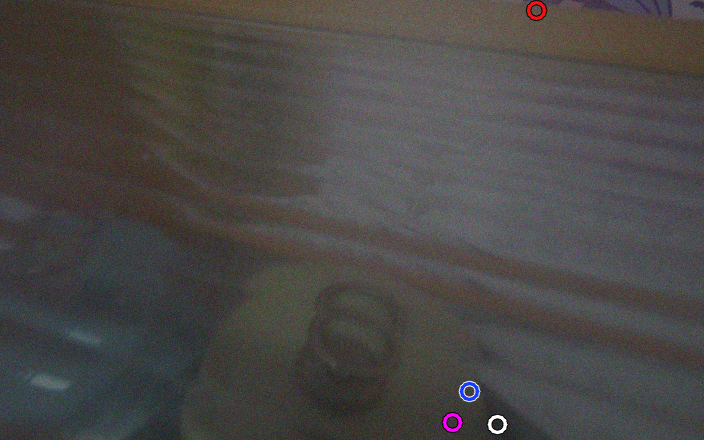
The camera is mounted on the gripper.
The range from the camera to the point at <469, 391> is 3 inches.
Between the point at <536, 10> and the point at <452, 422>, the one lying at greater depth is the point at <536, 10>.
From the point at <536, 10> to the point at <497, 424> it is 16 inches.
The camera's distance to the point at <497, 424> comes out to 3 inches.
